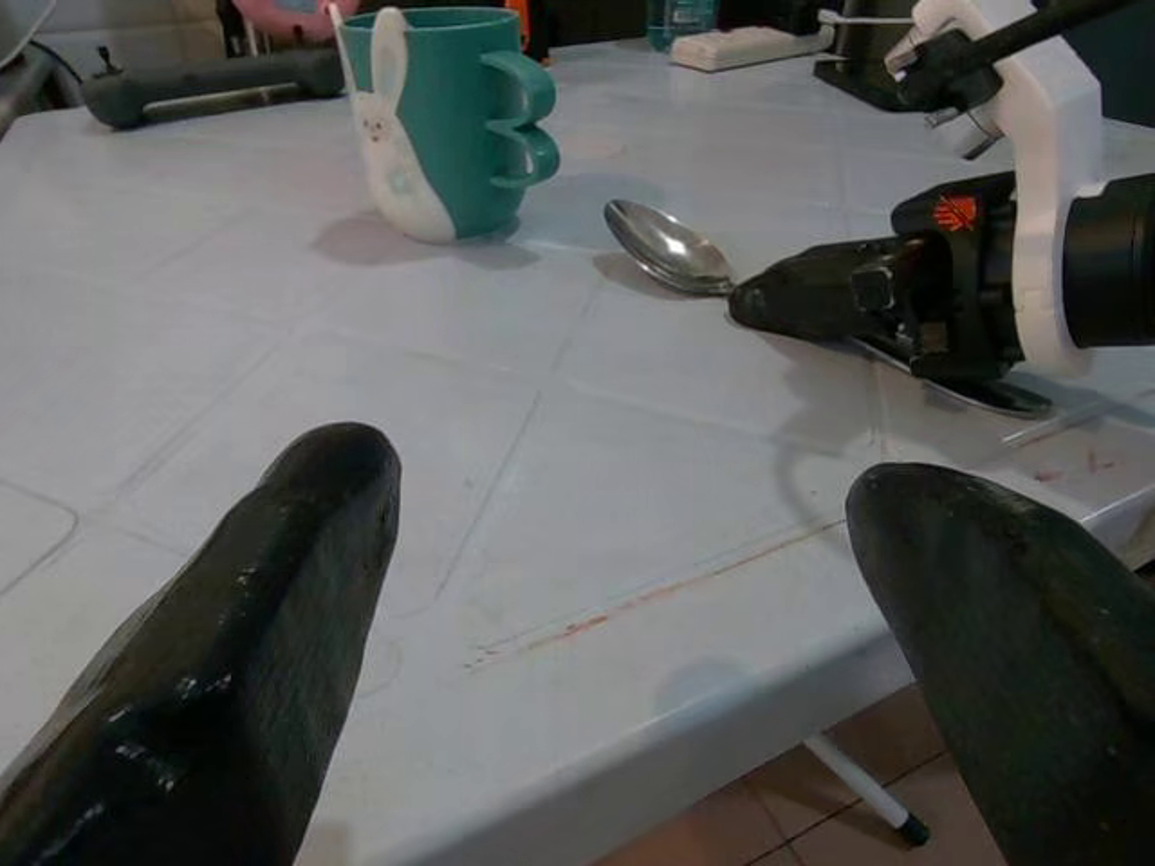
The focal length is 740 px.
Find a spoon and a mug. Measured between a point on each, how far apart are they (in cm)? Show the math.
Spoon: pixel (668, 246), depth ≈ 31.7 cm
Mug: pixel (443, 118), depth ≈ 30.9 cm
Difference in the image plane ≈ 10.9 cm
Depth difference = 31.7 - 30.9 = 0.8 cm
Total distance = √(difference in the image plane² + depth difference²) = √(10.9² + 0.8²) = 10.9 cm
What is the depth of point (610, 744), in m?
0.158
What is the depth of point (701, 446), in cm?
23.5
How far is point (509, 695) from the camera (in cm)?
16.6
